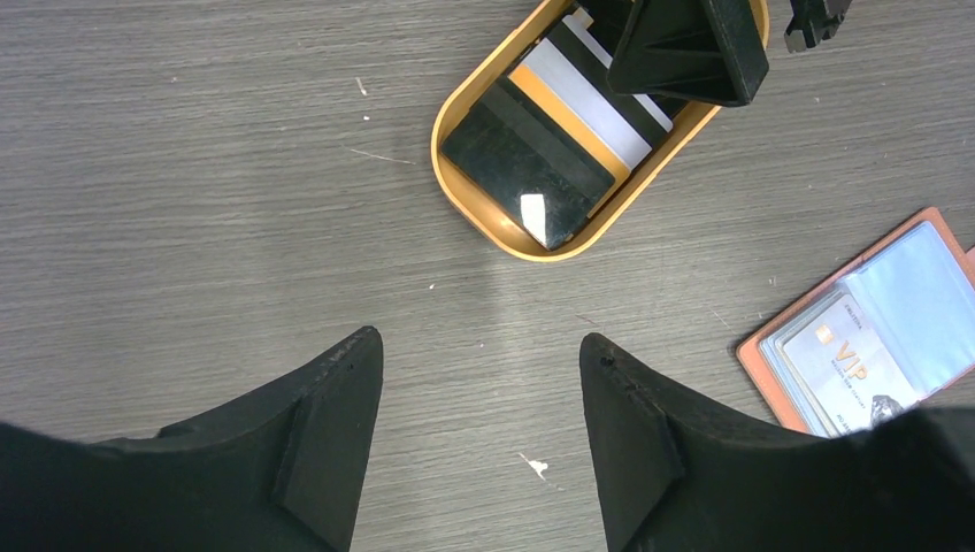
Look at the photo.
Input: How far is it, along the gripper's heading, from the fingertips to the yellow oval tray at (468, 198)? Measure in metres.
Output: Approximately 0.129 metres.
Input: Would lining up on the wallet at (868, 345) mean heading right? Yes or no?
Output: Yes
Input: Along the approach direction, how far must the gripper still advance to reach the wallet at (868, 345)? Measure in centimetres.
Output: Approx. 8.0 centimetres.
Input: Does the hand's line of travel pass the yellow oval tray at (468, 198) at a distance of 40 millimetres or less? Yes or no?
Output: No
